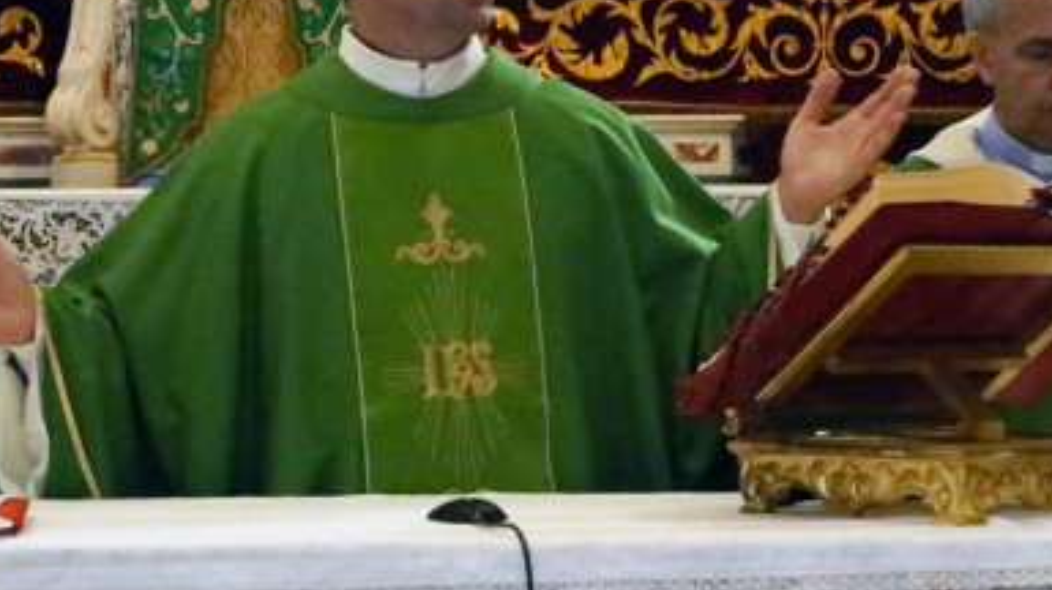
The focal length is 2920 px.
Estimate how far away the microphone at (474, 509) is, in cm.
293.6
